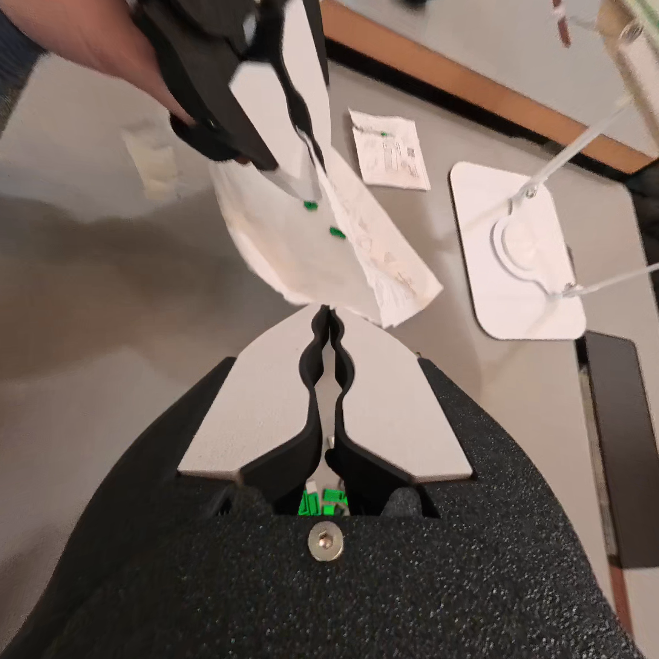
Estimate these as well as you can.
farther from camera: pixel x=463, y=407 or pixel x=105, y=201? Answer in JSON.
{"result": "pixel x=105, y=201"}

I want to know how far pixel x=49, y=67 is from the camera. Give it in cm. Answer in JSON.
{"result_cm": 25.3}

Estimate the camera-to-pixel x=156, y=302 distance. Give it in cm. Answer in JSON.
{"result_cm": 23.4}

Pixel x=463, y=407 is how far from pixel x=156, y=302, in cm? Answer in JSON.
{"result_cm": 23.3}

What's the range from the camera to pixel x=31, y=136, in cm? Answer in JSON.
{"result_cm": 23.5}

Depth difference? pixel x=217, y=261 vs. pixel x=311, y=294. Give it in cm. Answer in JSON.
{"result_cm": 7.4}

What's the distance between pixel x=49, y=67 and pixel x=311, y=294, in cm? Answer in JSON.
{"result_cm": 30.5}

